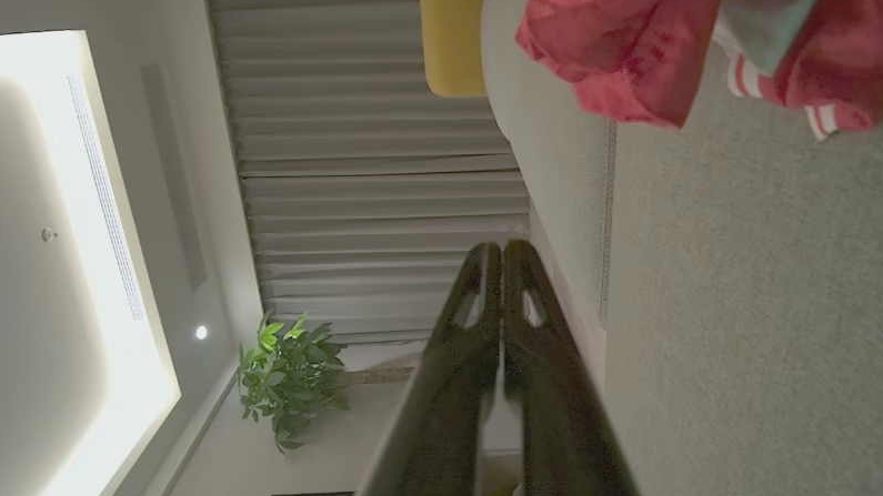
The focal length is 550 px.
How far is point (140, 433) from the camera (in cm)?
302.1
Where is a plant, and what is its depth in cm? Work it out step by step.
Pixel: (291, 366)
Endpoints: (243, 388), (335, 380)
Size in the image = sqrt((335 - 243)**2 + (388 - 380)**2) = 92 px
Real size ~ 54.5 cm
Depth = focal length * real size / size in the image = 550 * 54.5 / 92 = 325.8 cm
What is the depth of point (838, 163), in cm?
15.9
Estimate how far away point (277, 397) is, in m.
3.292
